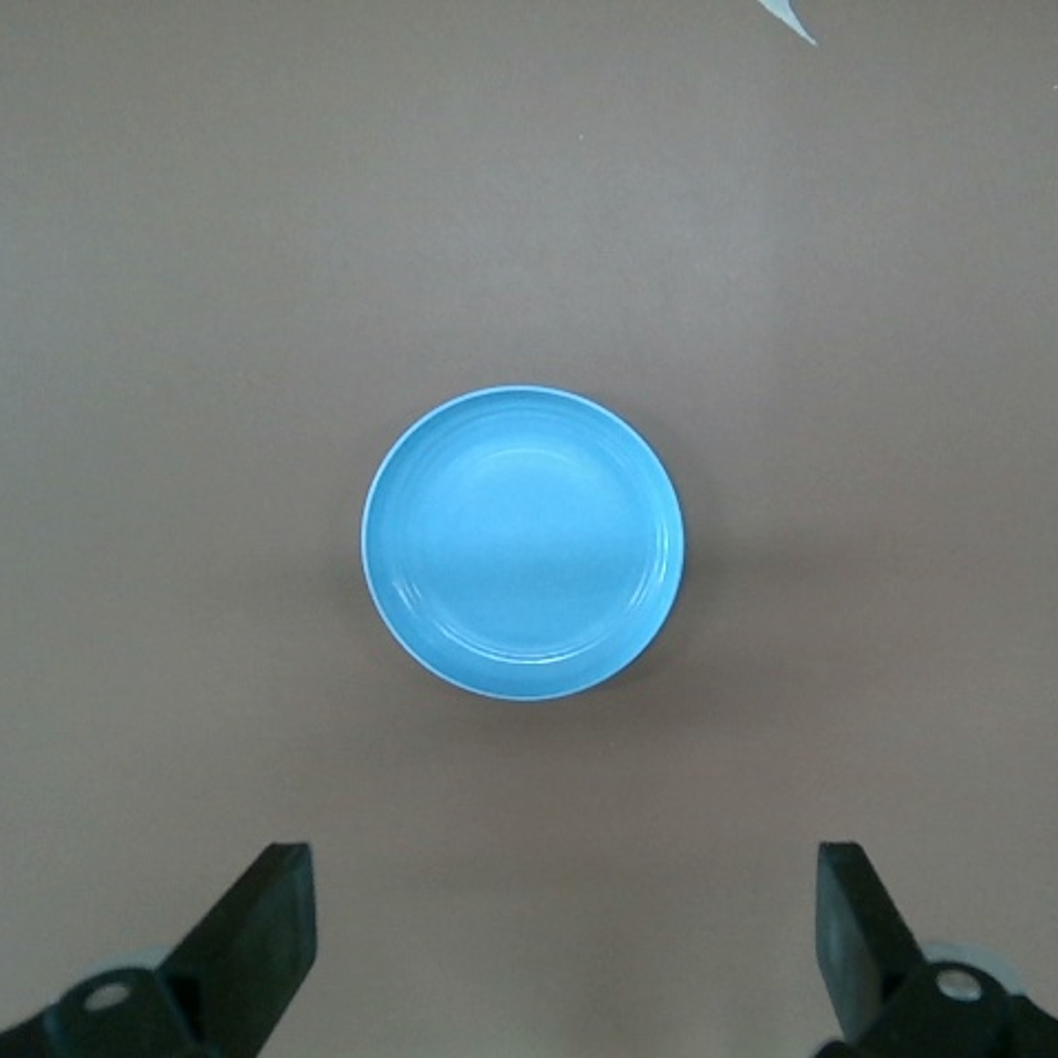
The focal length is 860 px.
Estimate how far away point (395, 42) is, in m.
0.49
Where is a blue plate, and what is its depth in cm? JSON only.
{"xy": [519, 527], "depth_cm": 54.1}
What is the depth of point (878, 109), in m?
0.51
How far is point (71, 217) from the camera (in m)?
0.51
